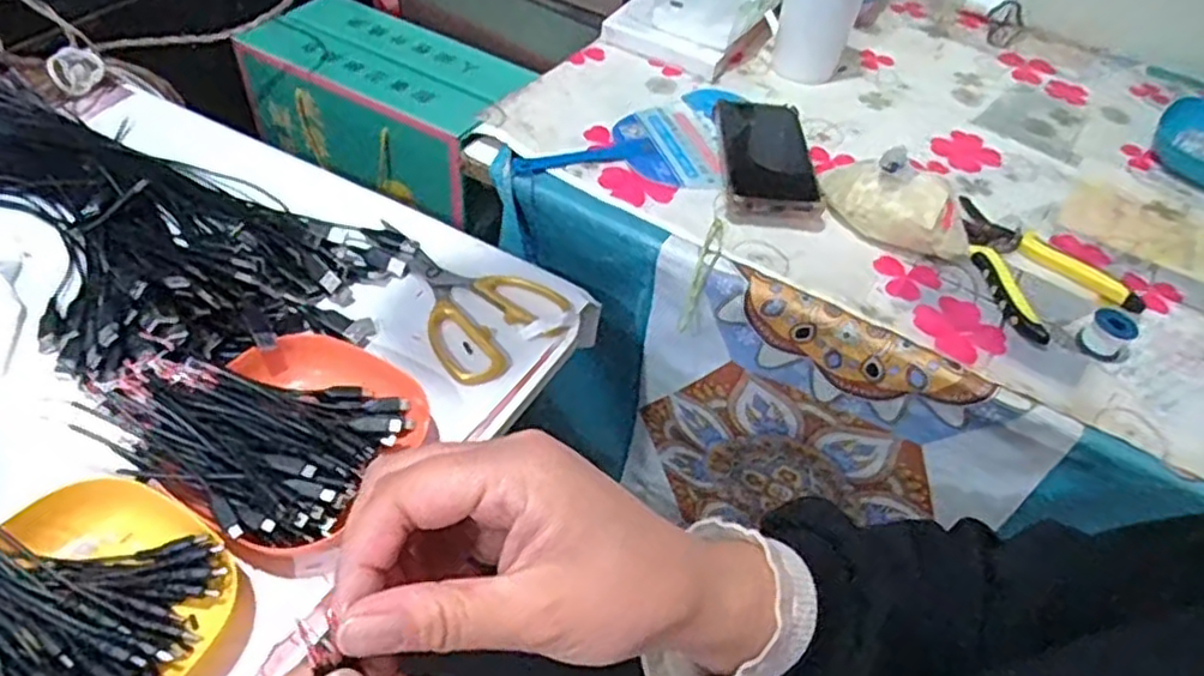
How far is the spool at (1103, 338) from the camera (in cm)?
56.2
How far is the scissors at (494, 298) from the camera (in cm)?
58.4
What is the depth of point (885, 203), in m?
0.601
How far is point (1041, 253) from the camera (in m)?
0.604
